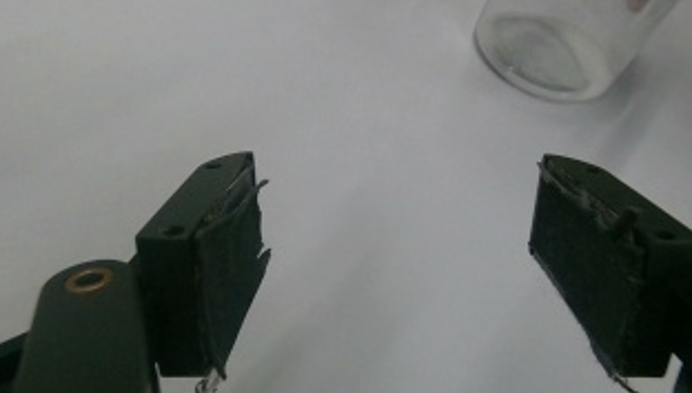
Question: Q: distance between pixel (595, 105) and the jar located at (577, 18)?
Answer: approx. 6.2 centimetres

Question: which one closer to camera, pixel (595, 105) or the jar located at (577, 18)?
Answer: the jar located at (577, 18)

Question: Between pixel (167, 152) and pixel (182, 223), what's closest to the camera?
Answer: pixel (182, 223)

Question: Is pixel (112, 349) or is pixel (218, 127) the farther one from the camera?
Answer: pixel (218, 127)

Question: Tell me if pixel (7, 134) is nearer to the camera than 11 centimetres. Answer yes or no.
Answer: no

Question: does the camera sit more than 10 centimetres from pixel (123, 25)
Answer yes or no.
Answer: yes

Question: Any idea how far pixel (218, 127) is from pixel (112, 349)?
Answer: approx. 14.5 centimetres

